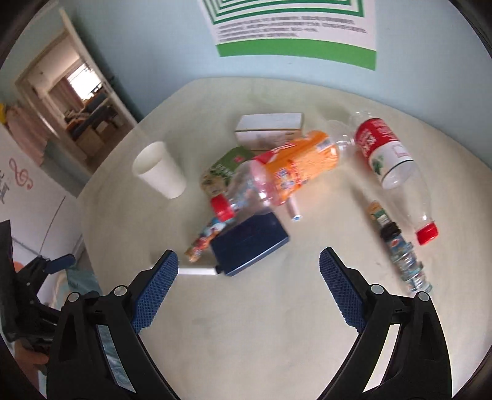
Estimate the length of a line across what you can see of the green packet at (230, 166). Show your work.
Actual size ~ 9.9 cm
Edge pixels: (204, 191), (248, 150)
Apparent size = sqrt((248 - 204)**2 + (191 - 150)**2) = 60 px
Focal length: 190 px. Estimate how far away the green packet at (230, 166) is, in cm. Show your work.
Depth = focal length * actual size / apparent size = 190 * 9.9 / 60 = 31.4 cm
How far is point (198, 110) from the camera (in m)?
0.483
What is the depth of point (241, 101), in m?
0.444
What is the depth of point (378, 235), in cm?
20.0
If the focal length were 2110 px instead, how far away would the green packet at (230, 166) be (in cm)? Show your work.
Depth = focal length * actual size / apparent size = 2110 * 9.9 / 60 = 348.1 cm
